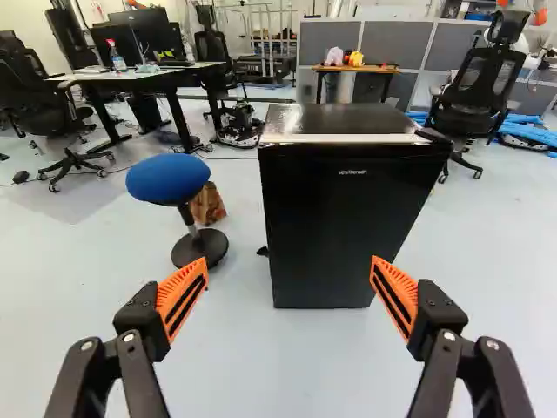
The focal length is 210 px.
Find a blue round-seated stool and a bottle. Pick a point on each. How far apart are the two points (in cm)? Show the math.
Blue round-seated stool: at (165, 178), depth: about 77.1 cm
Bottle: at (118, 63), depth: about 169.1 cm
Difference in the image plane: about 149.7 cm
Depth difference = 169.1 - 77.1 = 92.0 cm
Straight-line distance = sqrt(difference in the image plane^2 + depth difference^2) = sqrt(149.7^2 + 92.0^2) = 175.7 cm
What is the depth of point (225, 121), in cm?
263.6
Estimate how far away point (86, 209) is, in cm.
157.5
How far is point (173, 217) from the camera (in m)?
1.49
